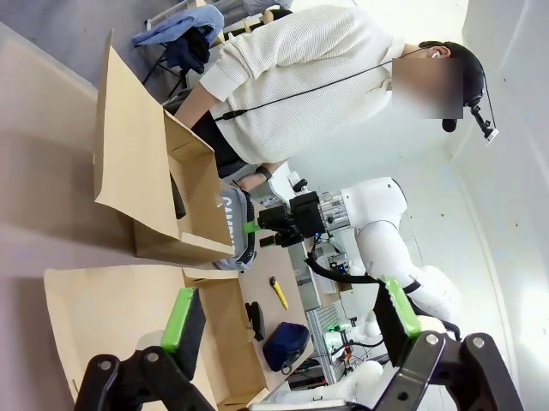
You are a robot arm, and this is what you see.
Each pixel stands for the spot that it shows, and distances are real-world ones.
- How far does the spot at pixel (146, 76) sit from the spot at pixel (212, 255)?
- 2.03 m.
- Tell me how far into the scene the spot at pixel (377, 44) sits, measured from the camera.
- 0.74 m.
- Does the spot at pixel (146, 76) fall at a range of less than 3 m from the camera?
- Yes.
- Can you estimate how far the spot at pixel (199, 142) is from the spot at pixel (142, 80)?
- 1.79 m.
- Depth ordering question: the spot at pixel (142, 80) in front of the spot at pixel (212, 255) relative to the camera?
- No.
- depth of the spot at pixel (443, 254)
- 3.17 m.
- From this vantage point, how far off is the spot at pixel (520, 256)?
- 2.32 m.
- Need depth of the spot at pixel (199, 142) from the camera.
- 0.63 m.
